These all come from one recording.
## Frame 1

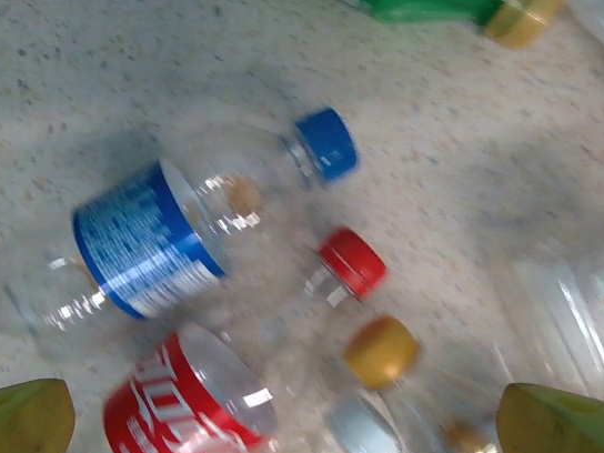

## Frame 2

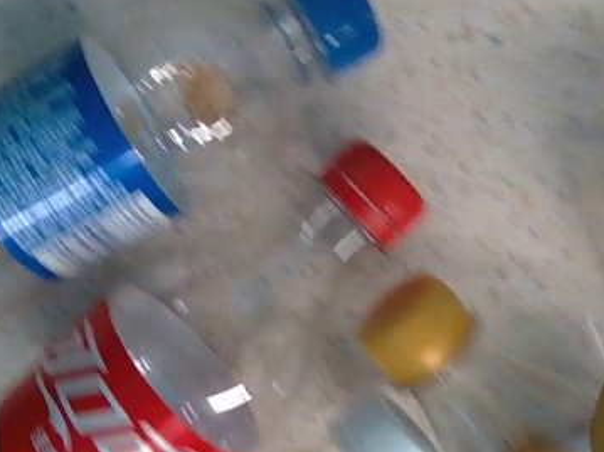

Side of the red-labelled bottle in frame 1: left.
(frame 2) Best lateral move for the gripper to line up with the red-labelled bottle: left.
